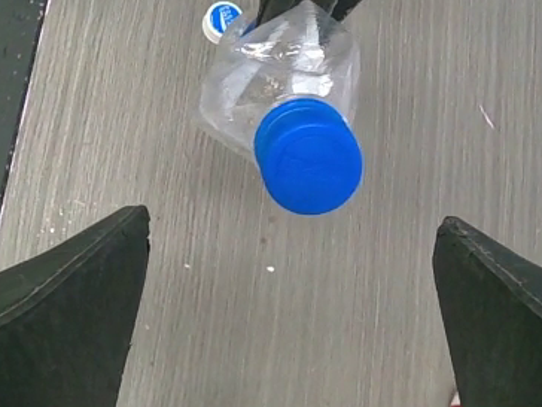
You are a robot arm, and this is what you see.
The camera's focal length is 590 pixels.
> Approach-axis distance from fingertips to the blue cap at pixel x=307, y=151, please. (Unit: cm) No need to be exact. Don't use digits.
two centimetres
